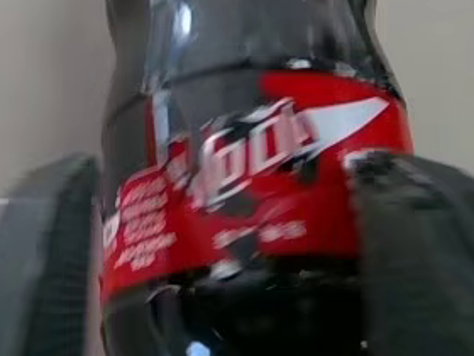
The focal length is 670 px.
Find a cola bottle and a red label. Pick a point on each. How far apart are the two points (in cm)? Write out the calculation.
Cola bottle: at (251, 85), depth: about 10.5 cm
Red label: at (278, 156), depth: about 9.7 cm
Gap across the image: about 1.1 cm
Depth gap = 10.5 - 9.7 = 0.8 cm
Distance = sqrt(gap across the image^2 + depth gap^2) = sqrt(1.1^2 + 0.8^2) = 1.4 cm
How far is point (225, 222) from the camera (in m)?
0.092
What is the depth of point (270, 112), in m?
0.101
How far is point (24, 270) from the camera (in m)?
0.068
